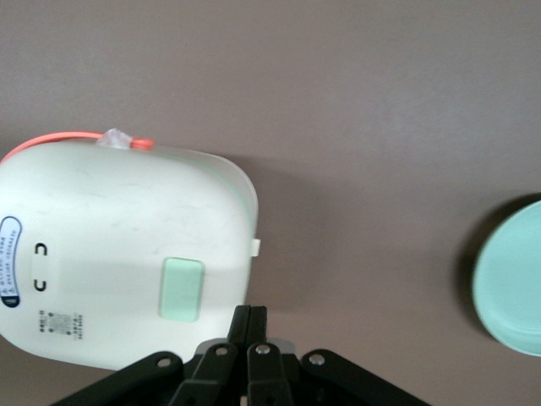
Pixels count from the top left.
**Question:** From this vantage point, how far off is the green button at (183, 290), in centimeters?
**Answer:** 20.9 cm from the camera.

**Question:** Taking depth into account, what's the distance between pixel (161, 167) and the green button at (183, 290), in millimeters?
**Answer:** I'd say 80 mm.

